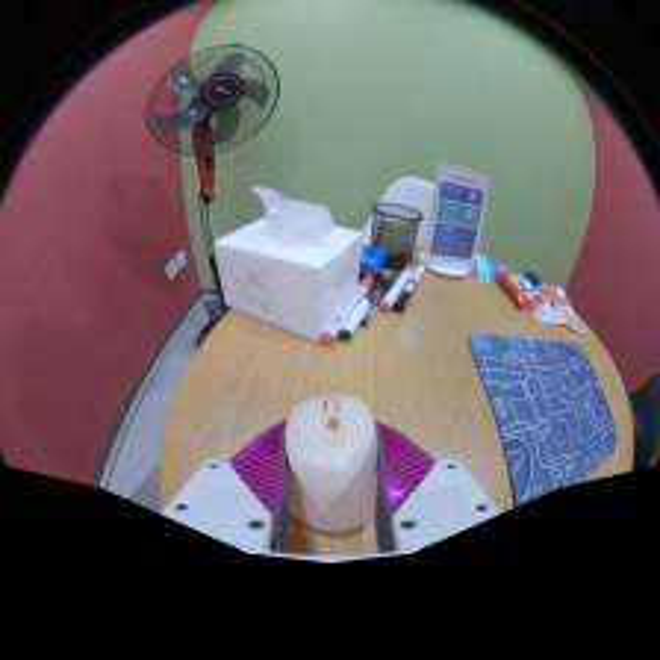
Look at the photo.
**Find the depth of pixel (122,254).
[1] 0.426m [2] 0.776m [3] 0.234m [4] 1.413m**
[2]

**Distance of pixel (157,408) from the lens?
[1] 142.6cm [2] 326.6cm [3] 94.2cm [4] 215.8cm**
[3]

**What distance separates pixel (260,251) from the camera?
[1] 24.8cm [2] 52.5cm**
[1]

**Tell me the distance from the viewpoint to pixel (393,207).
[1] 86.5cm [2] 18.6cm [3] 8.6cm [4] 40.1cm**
[4]

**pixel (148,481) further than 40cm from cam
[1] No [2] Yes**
[2]

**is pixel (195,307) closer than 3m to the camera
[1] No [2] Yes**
[2]

